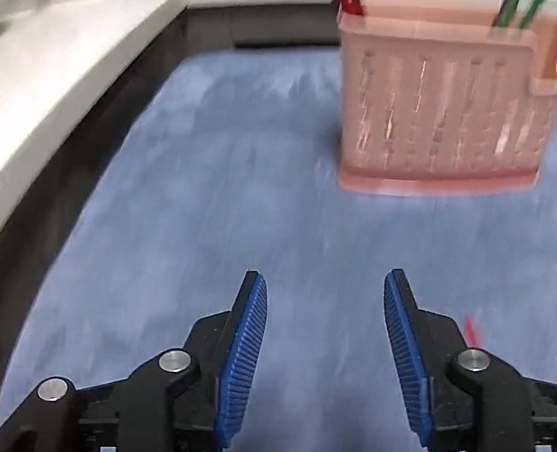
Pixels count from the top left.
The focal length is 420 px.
the point at (204, 366) observed depth - 8.6 centimetres
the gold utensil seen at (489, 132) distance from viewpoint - No gold utensil in this image
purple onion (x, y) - No purple onion in view
